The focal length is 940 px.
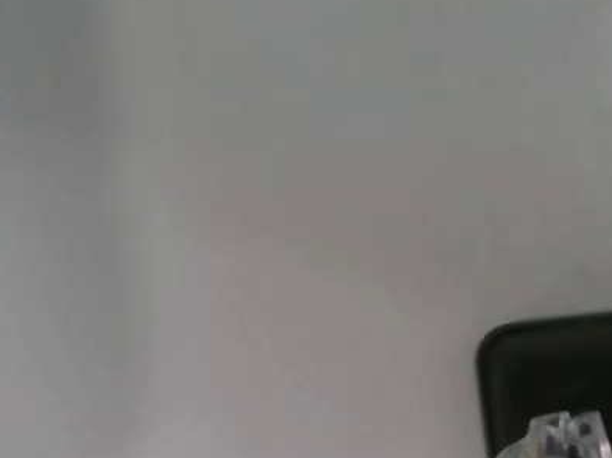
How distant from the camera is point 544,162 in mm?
256

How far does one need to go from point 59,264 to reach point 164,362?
42 mm

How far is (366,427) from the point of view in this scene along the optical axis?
9.76 inches

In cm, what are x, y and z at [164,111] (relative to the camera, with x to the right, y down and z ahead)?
(-4.1, -3.4, 27.6)

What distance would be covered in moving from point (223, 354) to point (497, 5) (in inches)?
4.85

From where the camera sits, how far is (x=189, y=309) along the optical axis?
10.29 inches

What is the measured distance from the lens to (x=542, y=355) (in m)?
0.237

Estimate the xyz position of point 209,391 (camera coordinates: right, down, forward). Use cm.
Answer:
(-2.6, 4.4, 25.6)

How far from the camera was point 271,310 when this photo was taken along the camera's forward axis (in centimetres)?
25.9

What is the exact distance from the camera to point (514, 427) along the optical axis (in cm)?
23.5

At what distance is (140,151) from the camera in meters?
0.274

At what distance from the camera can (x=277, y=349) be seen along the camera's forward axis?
256 millimetres

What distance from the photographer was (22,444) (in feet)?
0.847

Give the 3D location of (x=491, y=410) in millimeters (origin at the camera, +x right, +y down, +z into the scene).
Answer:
(47, 47, 240)

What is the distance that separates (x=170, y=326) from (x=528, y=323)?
97 millimetres

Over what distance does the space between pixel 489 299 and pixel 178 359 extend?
8.6 centimetres

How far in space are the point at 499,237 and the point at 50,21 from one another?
0.148 metres

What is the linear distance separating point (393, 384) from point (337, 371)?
1.5cm
